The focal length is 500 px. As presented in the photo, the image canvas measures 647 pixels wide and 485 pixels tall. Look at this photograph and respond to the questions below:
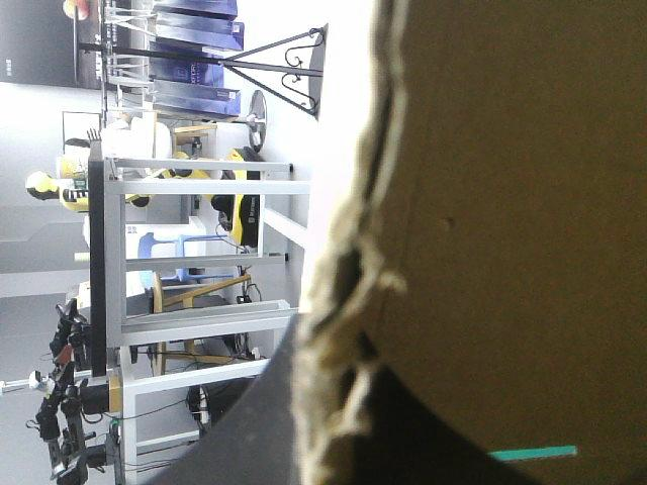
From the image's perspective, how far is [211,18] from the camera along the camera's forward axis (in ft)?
6.73

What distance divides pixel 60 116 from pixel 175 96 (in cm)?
320.4

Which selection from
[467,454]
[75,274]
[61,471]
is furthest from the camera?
[75,274]

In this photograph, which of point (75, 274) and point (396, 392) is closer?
point (396, 392)

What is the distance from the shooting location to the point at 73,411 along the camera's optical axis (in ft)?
5.95

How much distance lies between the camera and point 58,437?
183.4 centimetres

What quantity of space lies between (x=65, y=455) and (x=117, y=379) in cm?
32.6

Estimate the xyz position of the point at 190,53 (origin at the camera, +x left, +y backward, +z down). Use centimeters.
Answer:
(55.4, -215.6, -70.6)

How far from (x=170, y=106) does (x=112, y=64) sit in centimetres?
28.9

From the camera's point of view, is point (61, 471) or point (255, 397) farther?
point (61, 471)

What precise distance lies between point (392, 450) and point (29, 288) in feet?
17.07

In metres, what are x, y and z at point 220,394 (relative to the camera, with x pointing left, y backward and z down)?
(0.443, -2.256, 0.798)

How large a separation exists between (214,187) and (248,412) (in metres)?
1.90

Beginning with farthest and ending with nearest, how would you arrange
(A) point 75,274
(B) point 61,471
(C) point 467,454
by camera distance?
(A) point 75,274
(B) point 61,471
(C) point 467,454

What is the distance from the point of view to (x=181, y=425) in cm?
224.9

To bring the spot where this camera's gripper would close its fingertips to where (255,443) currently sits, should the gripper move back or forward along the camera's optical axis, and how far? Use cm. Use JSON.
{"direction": "back", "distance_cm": 5.3}

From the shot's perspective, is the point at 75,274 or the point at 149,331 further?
the point at 75,274

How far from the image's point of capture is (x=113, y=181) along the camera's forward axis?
1.64 metres

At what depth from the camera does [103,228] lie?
1.61 metres

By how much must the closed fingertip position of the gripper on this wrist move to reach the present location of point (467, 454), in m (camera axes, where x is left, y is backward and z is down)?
(-0.017, 0.057, -0.002)

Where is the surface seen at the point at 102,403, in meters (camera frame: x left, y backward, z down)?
(0.803, -1.867, 0.691)

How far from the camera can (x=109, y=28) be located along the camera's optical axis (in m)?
2.07

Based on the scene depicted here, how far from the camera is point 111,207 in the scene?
1642 mm

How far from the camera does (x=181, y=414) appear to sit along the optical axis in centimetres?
225.4

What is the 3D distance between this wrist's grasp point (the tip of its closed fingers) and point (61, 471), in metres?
2.20
